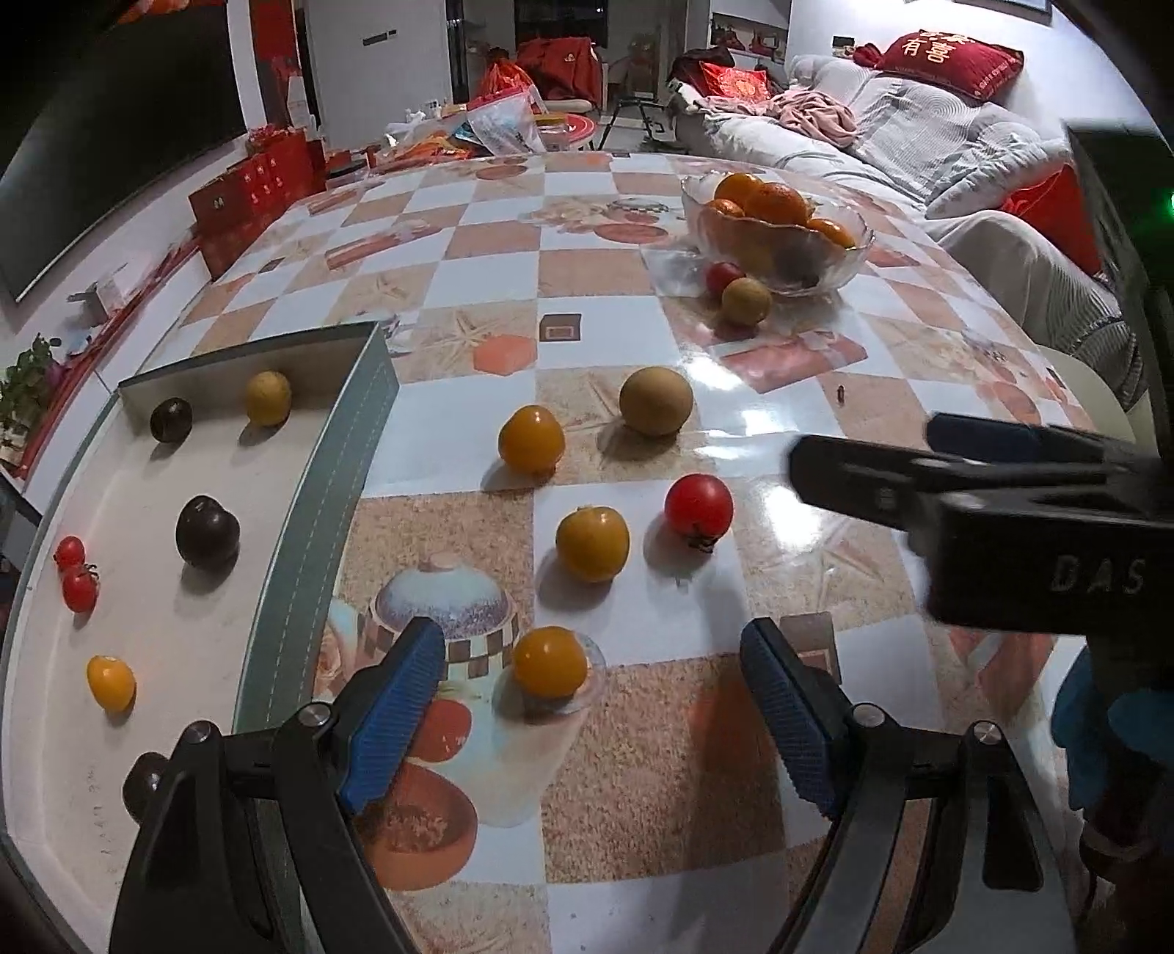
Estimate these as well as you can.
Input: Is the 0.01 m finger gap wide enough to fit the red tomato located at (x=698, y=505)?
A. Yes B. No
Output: B.
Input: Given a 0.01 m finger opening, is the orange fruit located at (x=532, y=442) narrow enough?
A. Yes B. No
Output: B.
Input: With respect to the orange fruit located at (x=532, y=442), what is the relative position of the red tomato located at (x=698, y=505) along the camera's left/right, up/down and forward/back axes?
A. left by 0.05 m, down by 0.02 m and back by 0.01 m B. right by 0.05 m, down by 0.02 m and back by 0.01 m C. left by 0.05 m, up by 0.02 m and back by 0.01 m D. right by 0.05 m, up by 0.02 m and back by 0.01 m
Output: B.
